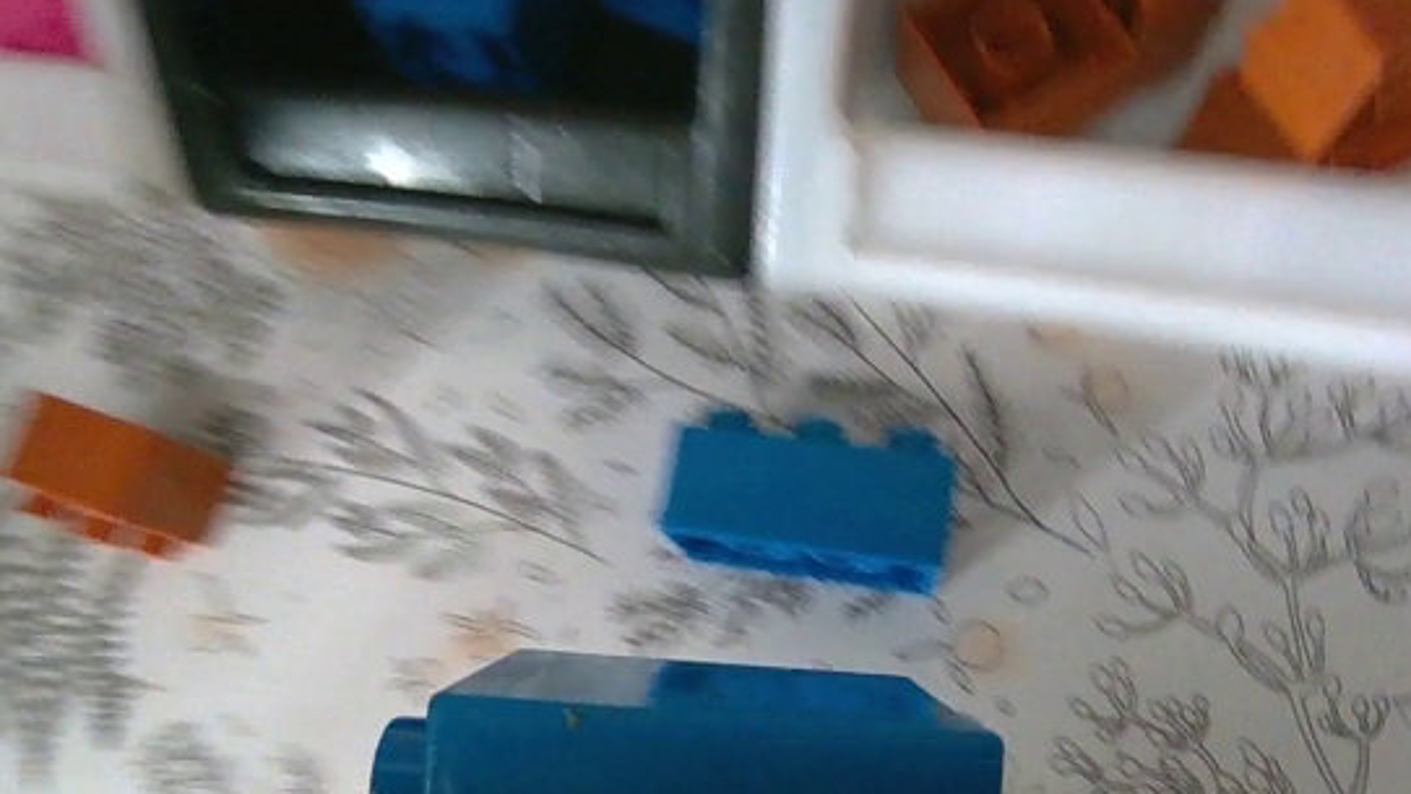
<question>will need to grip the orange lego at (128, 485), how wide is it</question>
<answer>24 mm</answer>
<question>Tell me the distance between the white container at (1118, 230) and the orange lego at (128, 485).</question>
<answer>184 mm</answer>
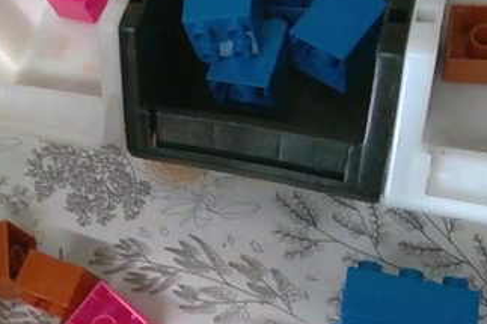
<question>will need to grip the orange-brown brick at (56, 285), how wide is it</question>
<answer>33 mm</answer>
